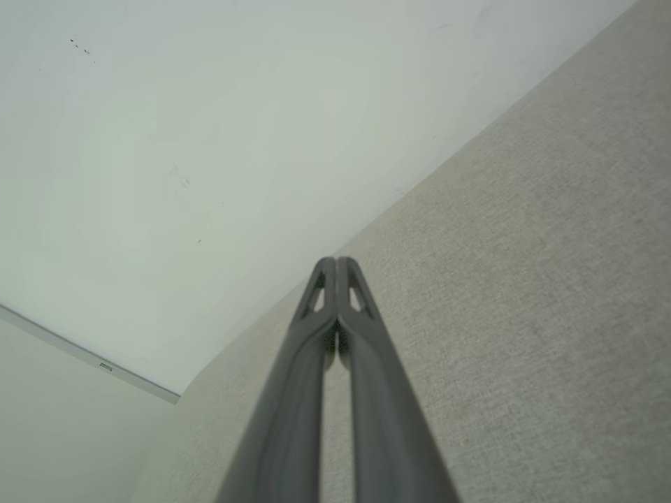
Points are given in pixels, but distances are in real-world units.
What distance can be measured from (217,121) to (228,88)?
0.060 m

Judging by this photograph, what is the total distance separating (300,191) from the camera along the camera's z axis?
64.7 centimetres

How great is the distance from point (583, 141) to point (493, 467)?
0.771 feet

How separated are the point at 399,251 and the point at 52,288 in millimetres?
946

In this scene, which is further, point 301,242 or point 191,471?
point 301,242

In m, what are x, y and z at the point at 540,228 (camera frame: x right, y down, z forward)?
(0.140, -0.016, 0.231)

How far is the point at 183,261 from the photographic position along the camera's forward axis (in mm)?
768

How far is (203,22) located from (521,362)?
1.953 ft

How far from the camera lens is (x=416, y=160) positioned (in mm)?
595

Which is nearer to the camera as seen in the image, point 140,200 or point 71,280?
point 140,200

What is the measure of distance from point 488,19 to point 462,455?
54.9 cm

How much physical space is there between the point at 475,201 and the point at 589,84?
0.466ft

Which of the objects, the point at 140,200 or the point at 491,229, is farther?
the point at 140,200

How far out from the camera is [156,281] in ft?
2.668

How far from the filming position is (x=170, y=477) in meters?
0.460

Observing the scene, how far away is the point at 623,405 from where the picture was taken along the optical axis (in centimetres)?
14.4

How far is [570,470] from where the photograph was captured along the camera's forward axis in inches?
5.74

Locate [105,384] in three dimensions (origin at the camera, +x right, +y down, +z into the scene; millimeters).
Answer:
(-680, 394, 988)

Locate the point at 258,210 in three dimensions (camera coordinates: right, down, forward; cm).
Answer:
(-15.3, -8.3, 67.7)

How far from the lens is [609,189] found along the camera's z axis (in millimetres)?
209

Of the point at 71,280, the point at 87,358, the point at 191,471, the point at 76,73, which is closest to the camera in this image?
the point at 191,471

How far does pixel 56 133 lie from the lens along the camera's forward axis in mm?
617

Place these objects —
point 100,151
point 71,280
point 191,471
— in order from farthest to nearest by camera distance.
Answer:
point 71,280
point 100,151
point 191,471
